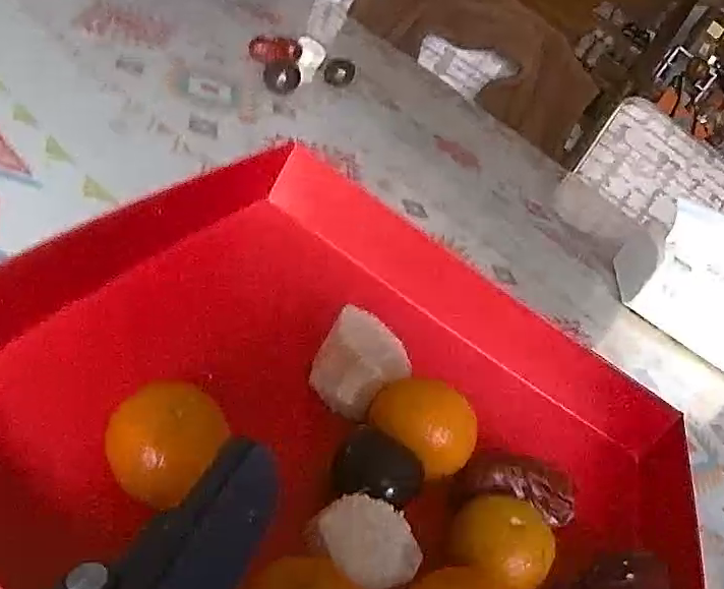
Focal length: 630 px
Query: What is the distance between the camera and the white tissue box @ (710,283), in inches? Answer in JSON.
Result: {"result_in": 16.6}
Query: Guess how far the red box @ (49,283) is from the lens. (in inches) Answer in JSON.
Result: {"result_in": 6.8}
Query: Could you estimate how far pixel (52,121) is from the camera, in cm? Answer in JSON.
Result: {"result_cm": 26.5}
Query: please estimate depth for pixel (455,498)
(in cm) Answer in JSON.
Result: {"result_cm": 19.9}
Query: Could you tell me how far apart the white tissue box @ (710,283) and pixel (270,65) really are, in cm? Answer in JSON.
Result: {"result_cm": 36.5}
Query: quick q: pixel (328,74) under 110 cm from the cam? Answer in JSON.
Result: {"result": true}
